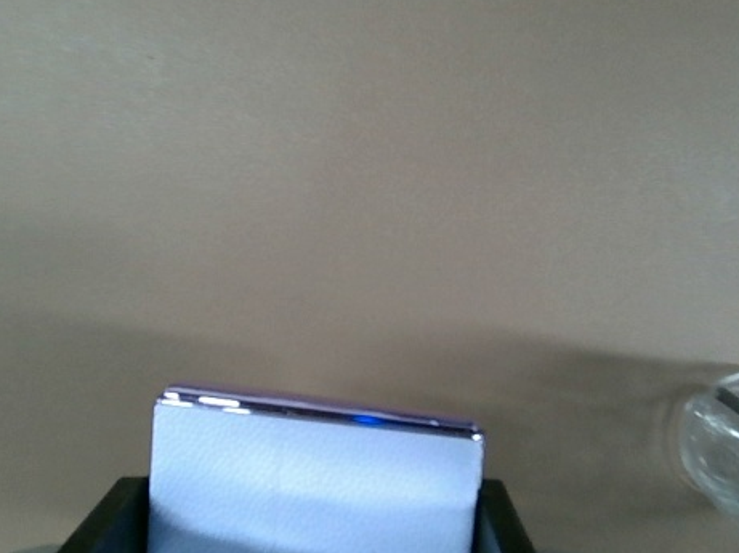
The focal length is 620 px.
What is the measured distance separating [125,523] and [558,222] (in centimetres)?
20.0

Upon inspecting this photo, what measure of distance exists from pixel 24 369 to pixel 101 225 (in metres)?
0.07

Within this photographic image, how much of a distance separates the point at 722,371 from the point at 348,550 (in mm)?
206

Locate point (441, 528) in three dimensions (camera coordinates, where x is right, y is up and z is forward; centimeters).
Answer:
(1.6, -5.6, 13.8)

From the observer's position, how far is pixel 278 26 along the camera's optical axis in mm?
254

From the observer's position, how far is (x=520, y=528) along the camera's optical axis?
0.13 meters

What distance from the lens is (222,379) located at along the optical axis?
0.27 meters

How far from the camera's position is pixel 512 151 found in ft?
0.85

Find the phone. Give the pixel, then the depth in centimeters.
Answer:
[308, 524], 13.9 centimeters

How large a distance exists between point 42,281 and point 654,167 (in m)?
0.27

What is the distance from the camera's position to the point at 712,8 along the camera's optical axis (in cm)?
25.4

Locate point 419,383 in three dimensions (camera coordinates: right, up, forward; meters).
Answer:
(0.021, -0.046, 0.269)

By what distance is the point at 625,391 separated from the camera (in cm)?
27.0

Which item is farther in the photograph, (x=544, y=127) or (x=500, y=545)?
(x=544, y=127)

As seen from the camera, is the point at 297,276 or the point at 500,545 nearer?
the point at 500,545

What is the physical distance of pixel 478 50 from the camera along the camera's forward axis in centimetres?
25.6

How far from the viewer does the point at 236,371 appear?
0.27 meters
